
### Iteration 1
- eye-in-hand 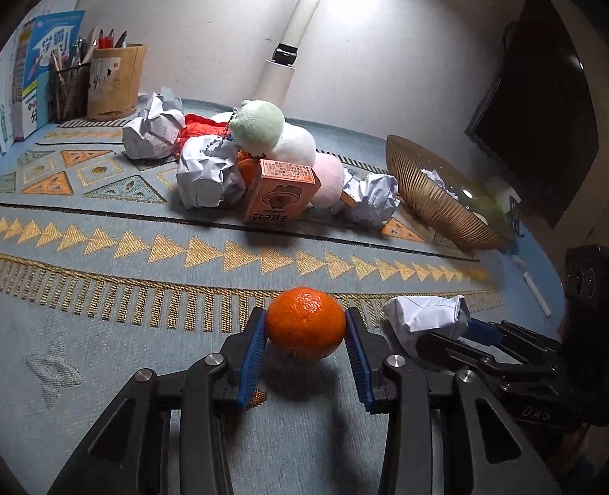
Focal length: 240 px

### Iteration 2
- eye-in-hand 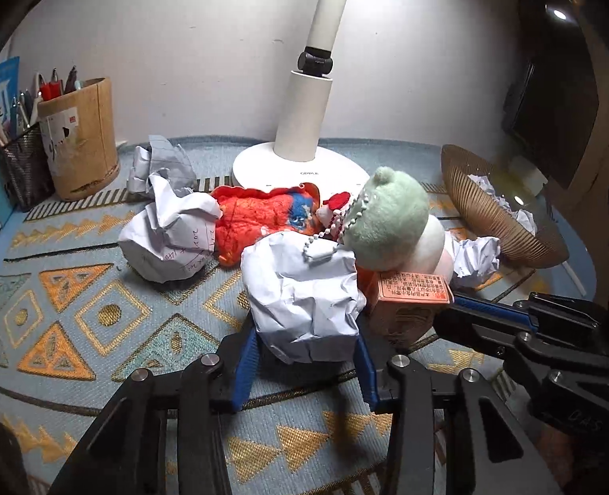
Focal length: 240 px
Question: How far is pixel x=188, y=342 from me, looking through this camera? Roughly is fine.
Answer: 12 cm

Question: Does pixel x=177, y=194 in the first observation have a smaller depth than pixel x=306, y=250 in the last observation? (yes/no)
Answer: no

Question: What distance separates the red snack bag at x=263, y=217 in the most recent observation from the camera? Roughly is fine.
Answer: 16 cm

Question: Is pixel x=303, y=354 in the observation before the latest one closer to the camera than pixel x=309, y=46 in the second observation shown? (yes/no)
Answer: yes

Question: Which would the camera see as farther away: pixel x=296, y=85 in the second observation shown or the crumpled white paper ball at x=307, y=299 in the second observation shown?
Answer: pixel x=296, y=85 in the second observation shown

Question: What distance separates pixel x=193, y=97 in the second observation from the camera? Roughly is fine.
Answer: 23 cm

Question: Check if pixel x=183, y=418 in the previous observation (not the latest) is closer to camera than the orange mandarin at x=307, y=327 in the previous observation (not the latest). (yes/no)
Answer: yes

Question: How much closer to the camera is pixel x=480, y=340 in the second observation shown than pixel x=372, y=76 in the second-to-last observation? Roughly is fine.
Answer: 27 cm

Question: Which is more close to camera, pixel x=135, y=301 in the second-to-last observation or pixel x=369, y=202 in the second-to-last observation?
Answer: pixel x=135, y=301 in the second-to-last observation

